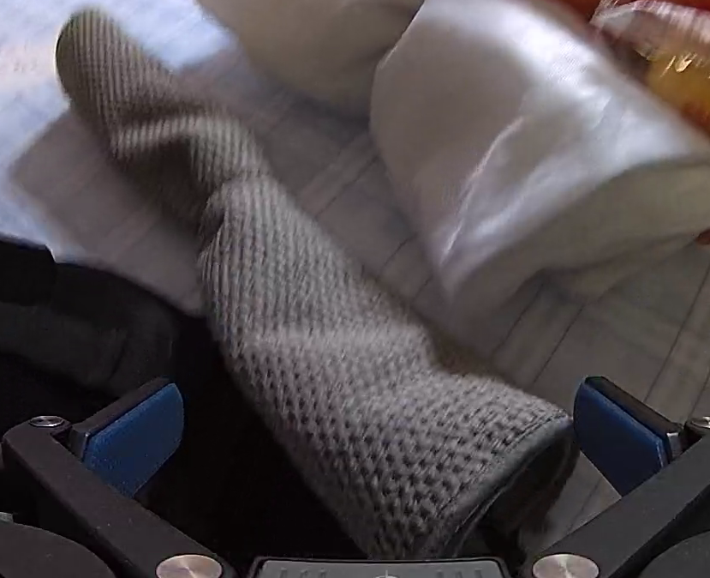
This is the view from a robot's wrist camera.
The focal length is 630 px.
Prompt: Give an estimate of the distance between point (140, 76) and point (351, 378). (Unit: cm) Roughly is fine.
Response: Close to 17 cm.

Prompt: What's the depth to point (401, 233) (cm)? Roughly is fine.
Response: Somewhere near 24 cm.

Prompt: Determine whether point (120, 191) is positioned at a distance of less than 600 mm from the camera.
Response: yes

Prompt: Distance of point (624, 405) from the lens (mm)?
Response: Its depth is about 114 mm.

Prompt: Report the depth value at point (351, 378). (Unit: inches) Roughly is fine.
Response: Close to 6 in.

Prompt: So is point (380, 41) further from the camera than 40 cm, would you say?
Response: no

